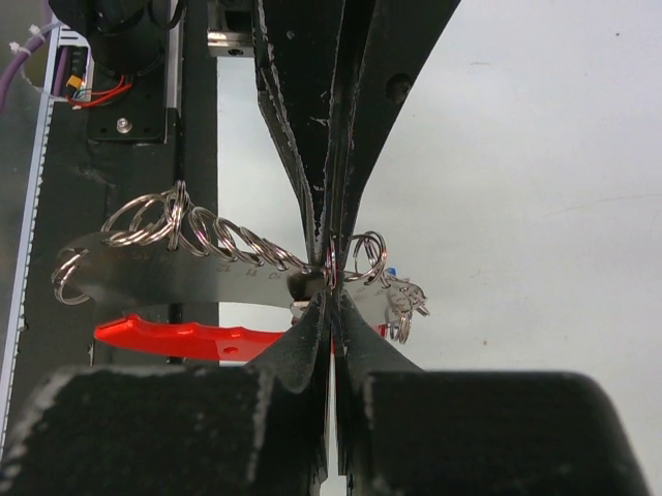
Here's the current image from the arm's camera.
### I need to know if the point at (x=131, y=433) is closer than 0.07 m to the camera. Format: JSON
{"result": true}

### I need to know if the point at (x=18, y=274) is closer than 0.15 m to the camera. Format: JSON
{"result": false}

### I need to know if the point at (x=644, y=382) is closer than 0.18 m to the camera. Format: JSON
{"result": false}

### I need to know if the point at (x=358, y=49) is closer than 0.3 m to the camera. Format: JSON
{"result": true}

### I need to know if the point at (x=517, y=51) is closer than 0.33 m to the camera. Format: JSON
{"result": false}

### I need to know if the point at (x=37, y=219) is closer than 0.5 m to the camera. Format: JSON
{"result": true}

